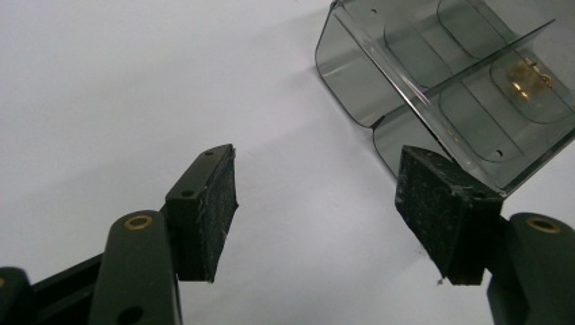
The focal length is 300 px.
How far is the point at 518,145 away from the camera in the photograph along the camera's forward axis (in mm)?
198

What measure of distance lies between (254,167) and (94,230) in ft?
0.270

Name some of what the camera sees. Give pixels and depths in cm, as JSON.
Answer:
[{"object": "smoked compartment box", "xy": [463, 88], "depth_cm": 20.8}]

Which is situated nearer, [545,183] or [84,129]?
[84,129]

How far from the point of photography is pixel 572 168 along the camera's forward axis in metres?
0.204

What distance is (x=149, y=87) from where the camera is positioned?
0.169m

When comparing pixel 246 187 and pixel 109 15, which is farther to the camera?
pixel 109 15

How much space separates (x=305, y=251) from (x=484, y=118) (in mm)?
157

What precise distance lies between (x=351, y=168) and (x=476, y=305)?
0.099 meters

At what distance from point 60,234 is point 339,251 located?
5.26 inches

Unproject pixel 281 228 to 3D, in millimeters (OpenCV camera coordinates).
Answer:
(-3, 34, 152)

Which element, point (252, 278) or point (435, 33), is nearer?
point (252, 278)

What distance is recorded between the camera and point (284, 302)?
14.0 cm

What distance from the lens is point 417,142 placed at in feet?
0.477

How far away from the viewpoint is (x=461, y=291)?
158mm

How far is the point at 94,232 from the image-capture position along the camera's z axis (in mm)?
137

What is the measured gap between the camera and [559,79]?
0.760ft

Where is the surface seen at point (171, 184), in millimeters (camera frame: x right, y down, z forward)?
(-60, 11, 151)
